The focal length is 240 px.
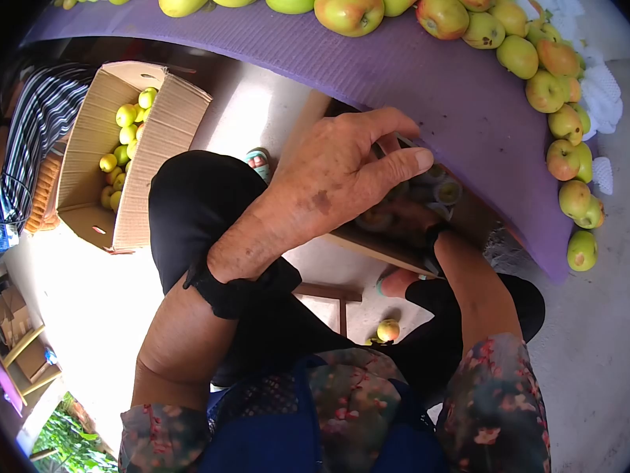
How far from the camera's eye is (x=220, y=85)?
0.56 meters

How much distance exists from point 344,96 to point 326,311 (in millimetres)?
636

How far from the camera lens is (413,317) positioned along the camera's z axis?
738 millimetres

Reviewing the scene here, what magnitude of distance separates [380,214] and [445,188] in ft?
0.69

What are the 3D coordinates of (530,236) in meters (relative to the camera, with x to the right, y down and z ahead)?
(0.297, -0.004, 0.237)

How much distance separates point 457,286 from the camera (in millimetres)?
290

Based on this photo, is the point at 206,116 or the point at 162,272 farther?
the point at 206,116

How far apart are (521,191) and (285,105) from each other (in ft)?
1.95

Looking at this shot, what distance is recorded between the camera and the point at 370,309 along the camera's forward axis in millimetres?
726

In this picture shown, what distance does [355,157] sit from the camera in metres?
0.14

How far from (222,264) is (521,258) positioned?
2.104ft

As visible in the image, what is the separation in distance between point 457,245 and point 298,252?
43.0 cm

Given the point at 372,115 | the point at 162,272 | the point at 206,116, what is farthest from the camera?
the point at 206,116

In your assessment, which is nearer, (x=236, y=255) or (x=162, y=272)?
(x=236, y=255)

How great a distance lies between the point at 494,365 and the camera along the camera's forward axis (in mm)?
154

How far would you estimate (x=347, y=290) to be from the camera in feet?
2.26

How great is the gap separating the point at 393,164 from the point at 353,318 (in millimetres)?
670

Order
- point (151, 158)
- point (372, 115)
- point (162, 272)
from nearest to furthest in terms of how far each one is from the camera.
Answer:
point (372, 115)
point (162, 272)
point (151, 158)

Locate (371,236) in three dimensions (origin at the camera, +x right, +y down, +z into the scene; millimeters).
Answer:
(140, 1, 595)

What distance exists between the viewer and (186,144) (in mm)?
466

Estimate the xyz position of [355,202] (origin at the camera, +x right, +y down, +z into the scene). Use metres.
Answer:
(0.024, -0.020, 0.142)

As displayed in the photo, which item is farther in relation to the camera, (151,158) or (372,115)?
(151,158)

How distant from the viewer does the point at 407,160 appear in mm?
146
